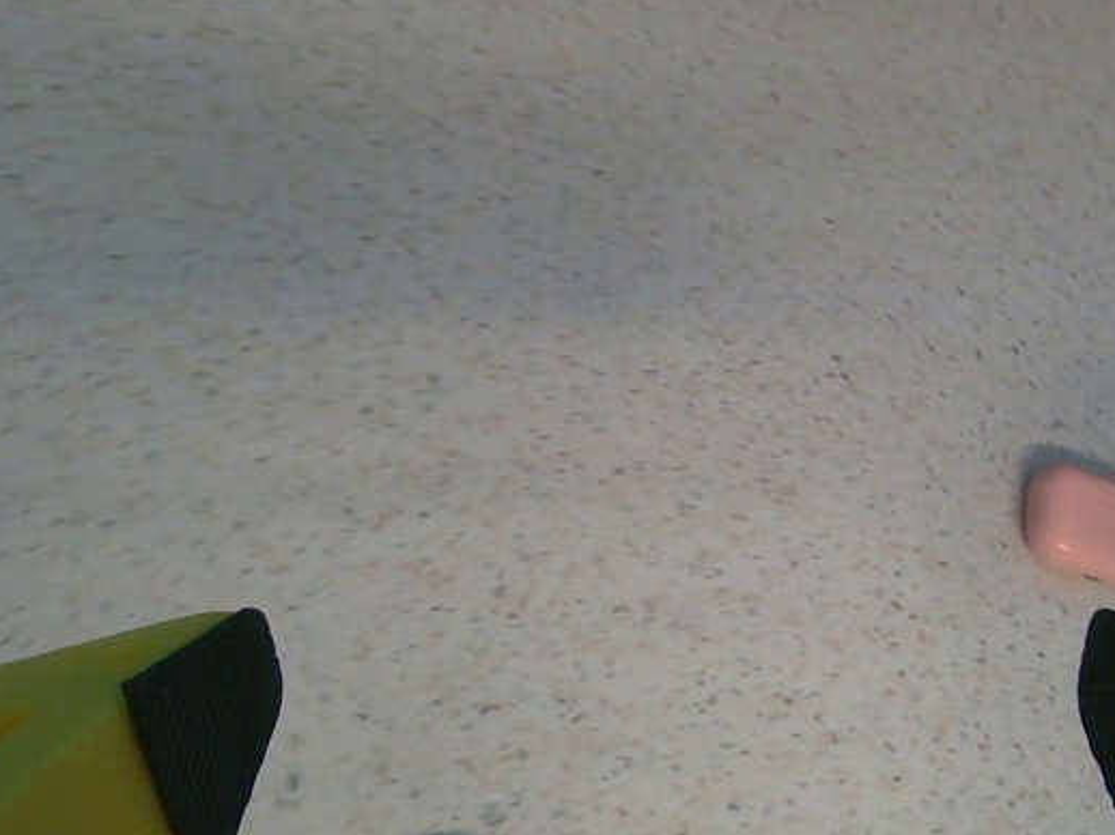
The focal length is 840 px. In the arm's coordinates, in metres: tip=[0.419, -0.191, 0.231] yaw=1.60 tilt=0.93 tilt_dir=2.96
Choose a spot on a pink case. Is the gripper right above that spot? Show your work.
Pink case: pixel (1090, 526)
Where the gripper would land: (511, 708)
Gap right in the image ≈ 0.226 m
Gap up in the image ≈ 0.071 m
Image right, in the arm's axes = (cos(yaw), sin(yaw)) = (cos(1.60), sin(1.60)) = (-0.029, 1.000)
Image up, in the arm's axes = (-sin(yaw), cos(yaw)) = (-1.000, -0.029)
Move = gap right × image right + gap up × image up = 0.226 × (-0.029, 1.000) + 0.071 × (-1.000, -0.029) = (-0.078, 0.224) m
Target = tip + move = (0.419, -0.191) + (-0.078, 0.224) = (0.341, 0.033) m
Length of the move = √((-0.078)² + 0.224²) = 0.237 m
Lined up (within 0.02 m)? 0.237 ≥ 0.02, so no
